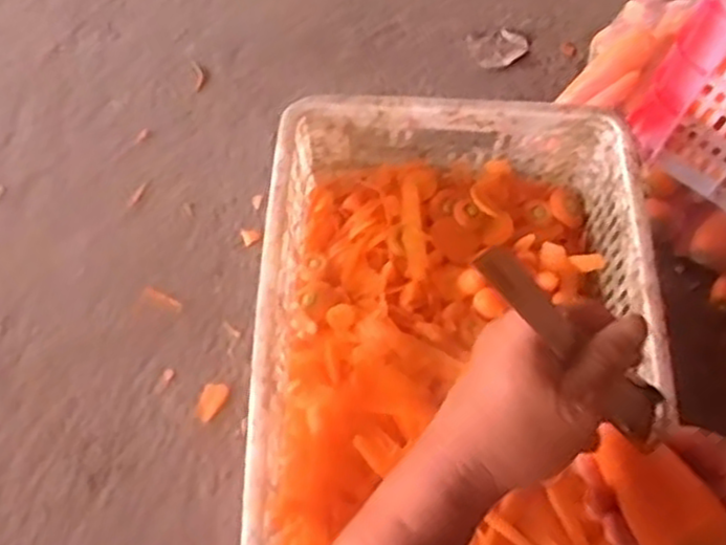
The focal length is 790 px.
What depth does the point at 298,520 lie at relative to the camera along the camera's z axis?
2.307 feet

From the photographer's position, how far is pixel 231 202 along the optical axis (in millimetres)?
1080

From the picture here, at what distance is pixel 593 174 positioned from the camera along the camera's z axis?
0.86 metres

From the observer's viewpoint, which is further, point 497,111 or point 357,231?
point 357,231

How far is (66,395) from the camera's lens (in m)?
1.01

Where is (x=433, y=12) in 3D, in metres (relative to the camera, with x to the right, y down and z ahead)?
(0.105, -0.384, 1.156)

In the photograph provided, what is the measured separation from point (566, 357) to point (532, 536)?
33.3 centimetres

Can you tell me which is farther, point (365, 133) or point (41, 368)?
point (41, 368)

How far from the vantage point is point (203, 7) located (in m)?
1.19

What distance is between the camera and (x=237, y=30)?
1182 mm

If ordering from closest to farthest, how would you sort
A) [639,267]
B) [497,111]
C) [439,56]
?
[639,267]
[497,111]
[439,56]

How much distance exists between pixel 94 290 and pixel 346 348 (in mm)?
416

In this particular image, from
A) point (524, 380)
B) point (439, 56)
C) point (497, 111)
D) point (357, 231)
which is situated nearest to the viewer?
point (524, 380)

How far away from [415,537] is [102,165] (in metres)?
0.88

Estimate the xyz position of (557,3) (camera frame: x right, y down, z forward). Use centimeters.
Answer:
(29.0, -39.9, 114.6)

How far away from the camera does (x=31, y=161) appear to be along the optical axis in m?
1.12

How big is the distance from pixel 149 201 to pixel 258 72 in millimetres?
248

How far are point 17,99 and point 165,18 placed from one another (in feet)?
0.77

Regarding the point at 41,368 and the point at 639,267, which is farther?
the point at 41,368

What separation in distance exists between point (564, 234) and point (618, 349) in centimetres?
48.2

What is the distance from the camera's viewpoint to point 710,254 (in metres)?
0.94

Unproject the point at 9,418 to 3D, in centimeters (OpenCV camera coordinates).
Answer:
(-41.5, 17.3, 99.5)

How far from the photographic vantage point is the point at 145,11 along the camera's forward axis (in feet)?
3.93
